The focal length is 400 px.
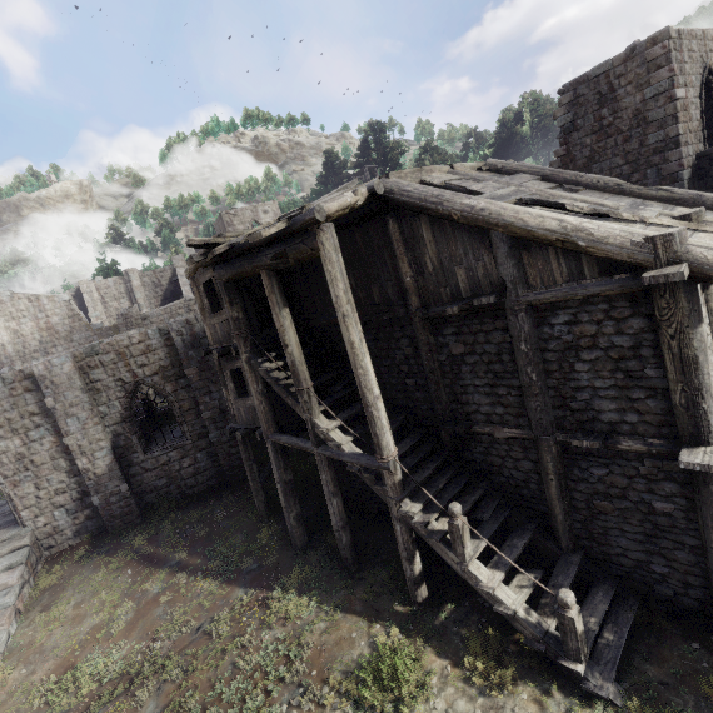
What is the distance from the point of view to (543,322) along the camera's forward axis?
779 centimetres

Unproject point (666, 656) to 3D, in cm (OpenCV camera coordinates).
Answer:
(547, 529, 740)

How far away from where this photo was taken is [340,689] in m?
8.26

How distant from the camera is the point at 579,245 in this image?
683 cm

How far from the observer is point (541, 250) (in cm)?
742

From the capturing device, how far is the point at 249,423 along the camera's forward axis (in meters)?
13.1

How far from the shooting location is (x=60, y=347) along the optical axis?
3171cm

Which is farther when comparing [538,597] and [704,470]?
[538,597]

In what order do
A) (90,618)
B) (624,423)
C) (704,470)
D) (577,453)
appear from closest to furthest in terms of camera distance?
(704,470), (624,423), (577,453), (90,618)

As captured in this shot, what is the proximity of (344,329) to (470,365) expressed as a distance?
10.1ft

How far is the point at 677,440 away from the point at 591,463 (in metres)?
1.53

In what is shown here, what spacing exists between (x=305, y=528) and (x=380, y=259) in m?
8.86

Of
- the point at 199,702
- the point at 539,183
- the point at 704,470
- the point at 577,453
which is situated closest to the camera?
the point at 704,470

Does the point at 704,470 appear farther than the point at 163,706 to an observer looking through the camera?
No

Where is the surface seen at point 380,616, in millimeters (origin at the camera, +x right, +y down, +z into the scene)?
(564, 6178, 9709)

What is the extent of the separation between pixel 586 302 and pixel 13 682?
1751cm

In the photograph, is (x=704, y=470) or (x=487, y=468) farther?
(x=487, y=468)

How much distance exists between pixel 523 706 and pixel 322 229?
9.39 metres

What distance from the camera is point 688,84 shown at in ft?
51.0

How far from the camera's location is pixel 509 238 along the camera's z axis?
7643 millimetres

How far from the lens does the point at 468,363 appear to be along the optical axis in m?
9.23

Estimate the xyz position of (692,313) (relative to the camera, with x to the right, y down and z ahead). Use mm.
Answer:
(5015, -658, 6164)

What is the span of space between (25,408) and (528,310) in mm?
17700
